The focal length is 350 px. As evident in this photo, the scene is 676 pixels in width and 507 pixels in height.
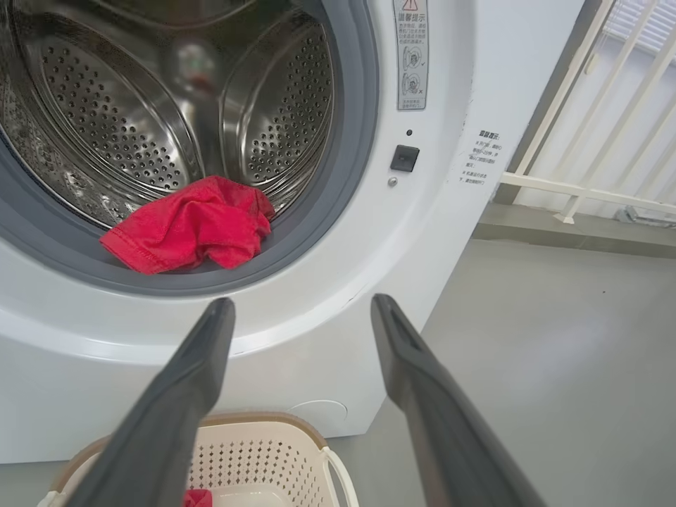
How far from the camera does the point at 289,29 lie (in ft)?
1.712

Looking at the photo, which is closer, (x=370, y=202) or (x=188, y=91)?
(x=370, y=202)

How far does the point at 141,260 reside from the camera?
0.886 ft

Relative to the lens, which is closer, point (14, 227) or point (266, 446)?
point (14, 227)

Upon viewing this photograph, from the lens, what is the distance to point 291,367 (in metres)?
0.399

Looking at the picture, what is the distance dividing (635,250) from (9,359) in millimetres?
2283

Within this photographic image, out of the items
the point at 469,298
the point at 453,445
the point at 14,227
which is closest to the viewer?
the point at 453,445

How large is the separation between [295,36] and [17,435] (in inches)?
25.45

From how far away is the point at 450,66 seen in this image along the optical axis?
0.899 ft

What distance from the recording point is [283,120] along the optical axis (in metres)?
0.601

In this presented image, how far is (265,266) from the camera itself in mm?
332

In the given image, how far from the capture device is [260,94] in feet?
1.865

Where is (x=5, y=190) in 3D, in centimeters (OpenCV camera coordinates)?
(-26.5, -5.1, 25.0)

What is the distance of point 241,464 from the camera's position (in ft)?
1.421

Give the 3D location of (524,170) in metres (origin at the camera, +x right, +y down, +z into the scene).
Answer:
(0.789, -0.353, 1.514)

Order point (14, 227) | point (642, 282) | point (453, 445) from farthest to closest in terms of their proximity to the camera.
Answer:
point (642, 282)
point (14, 227)
point (453, 445)

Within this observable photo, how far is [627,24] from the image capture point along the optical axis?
1.338 m

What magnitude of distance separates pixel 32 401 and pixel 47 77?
0.474 metres

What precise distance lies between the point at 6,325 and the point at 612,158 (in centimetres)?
213.9

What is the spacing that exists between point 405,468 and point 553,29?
1.923 ft

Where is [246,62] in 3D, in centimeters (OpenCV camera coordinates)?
(-14.2, -29.9, 53.8)

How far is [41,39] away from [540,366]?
116.3 cm
